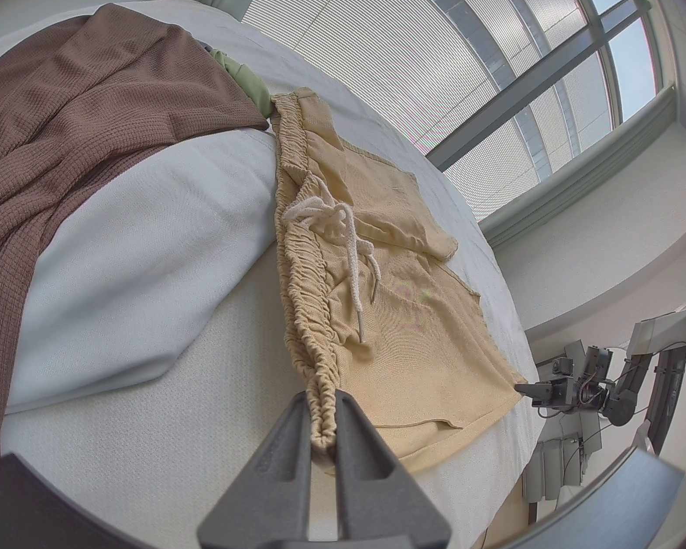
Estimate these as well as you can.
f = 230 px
viewer distance to pixel 451,91: 100.6 cm
viewer distance to pixel 197,188: 11.0 cm
viewer distance to pixel 180,271: 10.1 cm
viewer distance to pixel 331,149: 20.9 cm
viewer distance to pixel 404,356: 21.3 cm
viewer distance to pixel 502,182: 143.0 cm
pixel 202,229 camera depth: 11.3 cm
